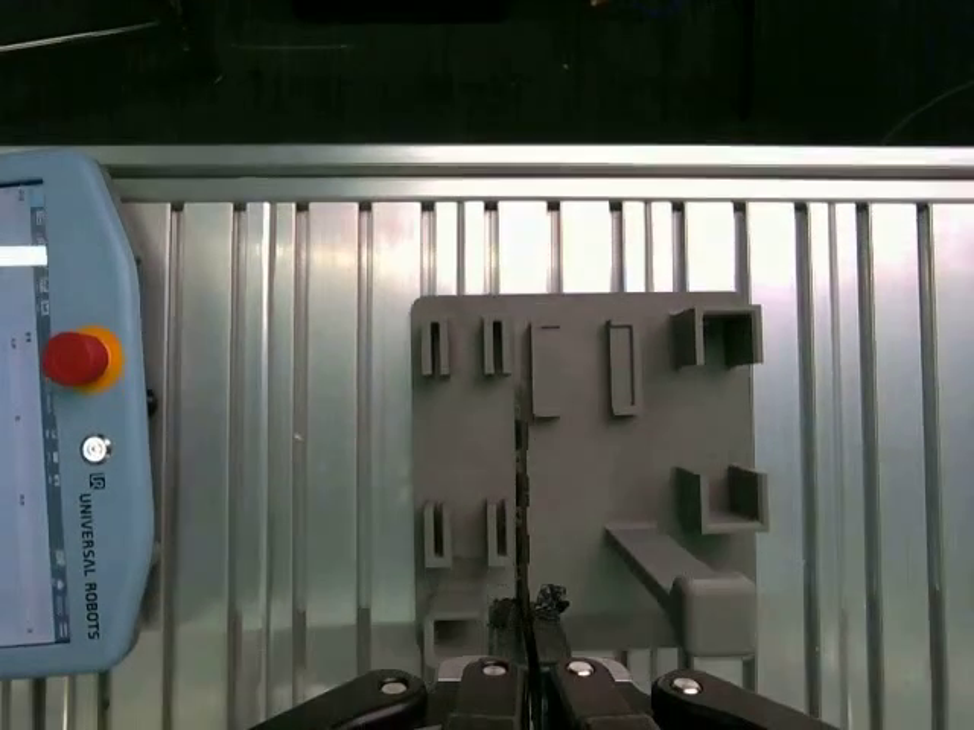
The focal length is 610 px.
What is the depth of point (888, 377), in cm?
37.8
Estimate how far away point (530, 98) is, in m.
1.205
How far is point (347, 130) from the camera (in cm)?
119.2
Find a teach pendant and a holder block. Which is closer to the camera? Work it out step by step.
Teach pendant: at (63, 411), depth ≈ 32.9 cm
Holder block: at (639, 457), depth ≈ 36.7 cm
Comparison: 32.9 < 36.7
Closer to the camera: teach pendant
